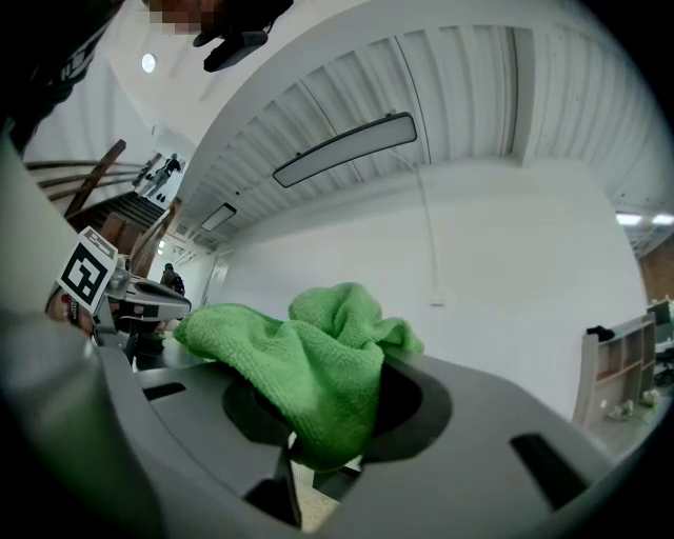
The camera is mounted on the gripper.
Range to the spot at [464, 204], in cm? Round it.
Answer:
It's 98 centimeters away.
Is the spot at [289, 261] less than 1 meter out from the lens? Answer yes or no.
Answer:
No
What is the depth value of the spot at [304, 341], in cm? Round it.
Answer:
I'd estimate 8 centimeters.
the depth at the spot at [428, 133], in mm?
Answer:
I'd say 1007 millimeters.
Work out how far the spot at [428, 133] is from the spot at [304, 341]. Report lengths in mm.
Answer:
roughly 1676 millimeters
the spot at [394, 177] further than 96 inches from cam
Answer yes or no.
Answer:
No
